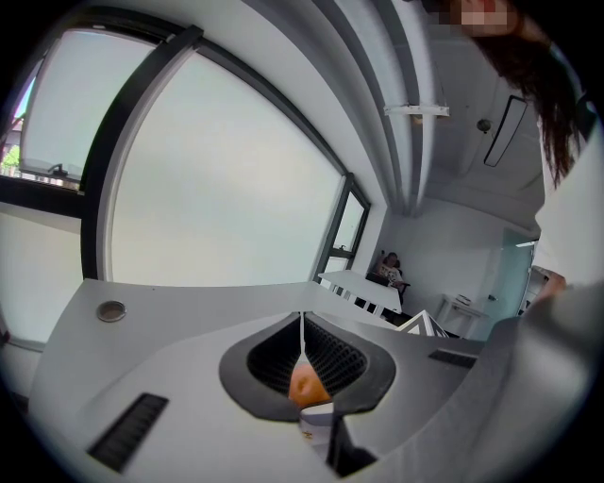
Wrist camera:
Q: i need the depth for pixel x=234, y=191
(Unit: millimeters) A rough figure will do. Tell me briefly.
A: Close to 721 mm.
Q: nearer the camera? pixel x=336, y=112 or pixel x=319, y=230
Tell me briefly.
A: pixel x=336, y=112
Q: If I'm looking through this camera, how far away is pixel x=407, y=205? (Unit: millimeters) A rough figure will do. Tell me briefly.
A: Around 2061 mm.
